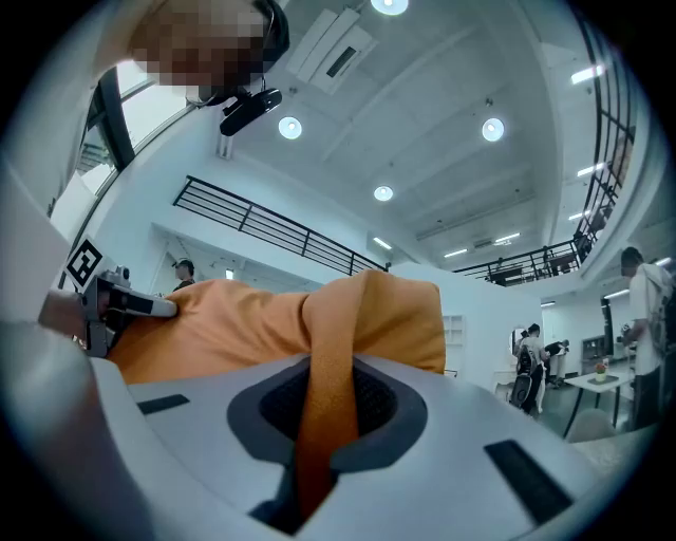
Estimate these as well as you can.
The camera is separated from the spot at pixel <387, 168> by 14.2 feet.
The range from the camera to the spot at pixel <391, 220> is 20.2 feet.
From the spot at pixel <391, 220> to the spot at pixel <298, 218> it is 13.1 feet.
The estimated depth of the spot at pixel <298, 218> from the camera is 13.1 feet.
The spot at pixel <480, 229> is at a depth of 17.8 feet.
